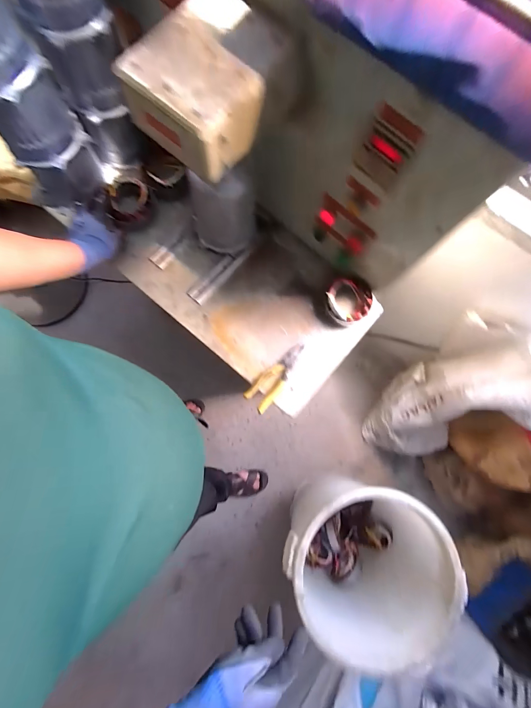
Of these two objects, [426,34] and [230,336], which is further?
[230,336]

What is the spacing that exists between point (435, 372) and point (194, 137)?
1094 millimetres

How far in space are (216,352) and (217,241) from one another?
274 millimetres

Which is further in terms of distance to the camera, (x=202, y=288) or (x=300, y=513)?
(x=300, y=513)

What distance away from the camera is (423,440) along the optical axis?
49.84 inches

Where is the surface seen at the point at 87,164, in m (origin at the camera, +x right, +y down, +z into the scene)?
(-0.399, -0.422, 0.684)

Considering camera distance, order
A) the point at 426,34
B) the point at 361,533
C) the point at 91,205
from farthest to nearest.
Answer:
the point at 361,533 > the point at 91,205 > the point at 426,34

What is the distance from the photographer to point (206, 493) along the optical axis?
3.349 ft

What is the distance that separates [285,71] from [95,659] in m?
1.89

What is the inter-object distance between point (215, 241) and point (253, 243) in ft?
0.31

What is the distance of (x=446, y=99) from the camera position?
362 millimetres

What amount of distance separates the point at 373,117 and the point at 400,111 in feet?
0.14

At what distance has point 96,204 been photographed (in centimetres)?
70.7

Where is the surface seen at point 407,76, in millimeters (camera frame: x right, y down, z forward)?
(168, -330, 372)

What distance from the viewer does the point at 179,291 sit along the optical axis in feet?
2.38

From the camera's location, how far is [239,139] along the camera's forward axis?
425 mm

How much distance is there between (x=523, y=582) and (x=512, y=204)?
49.23 inches

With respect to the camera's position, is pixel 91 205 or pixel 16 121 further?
pixel 91 205

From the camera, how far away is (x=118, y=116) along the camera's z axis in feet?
2.14

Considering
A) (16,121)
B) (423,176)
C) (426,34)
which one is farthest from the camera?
(16,121)

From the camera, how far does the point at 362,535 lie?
3.403 feet

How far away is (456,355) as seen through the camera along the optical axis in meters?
1.12

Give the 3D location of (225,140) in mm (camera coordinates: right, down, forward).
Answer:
(-53, -280, 406)
